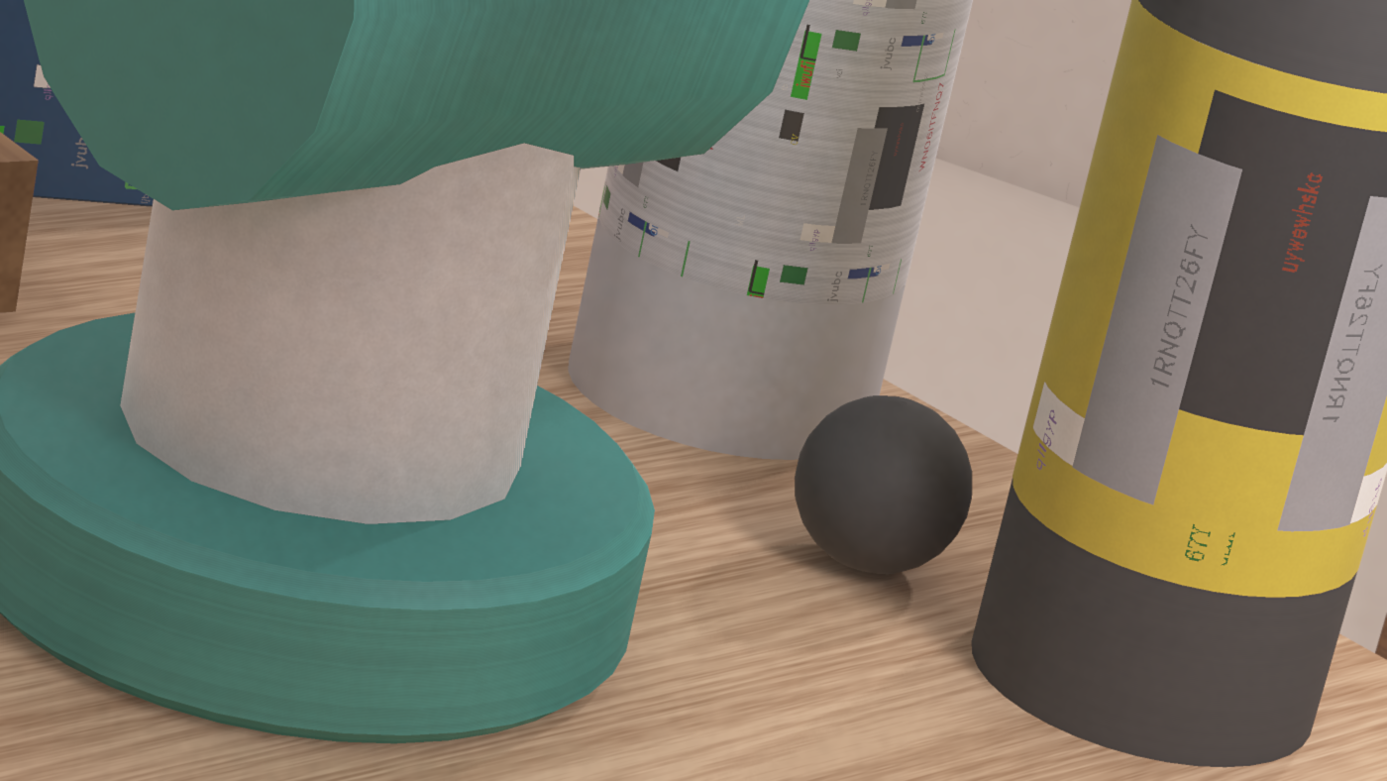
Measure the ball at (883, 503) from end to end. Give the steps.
Real size ≈ 3.9 cm
Edges: (883, 395), (883, 573)
Size in pixels = 573 - 395 = 178 px
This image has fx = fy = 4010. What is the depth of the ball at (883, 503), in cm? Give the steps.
Distance from the camera = focal length · real size / size in pixels = 4010 · 3.9 / 178 = 87.9 cm
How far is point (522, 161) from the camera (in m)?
0.764
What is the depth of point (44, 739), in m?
0.748
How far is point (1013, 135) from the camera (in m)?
4.061
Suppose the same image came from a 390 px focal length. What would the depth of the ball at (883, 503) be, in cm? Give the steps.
Distance from the camera = focal length · real size / size in pixels = 390 · 3.9 / 178 = 8.5 cm
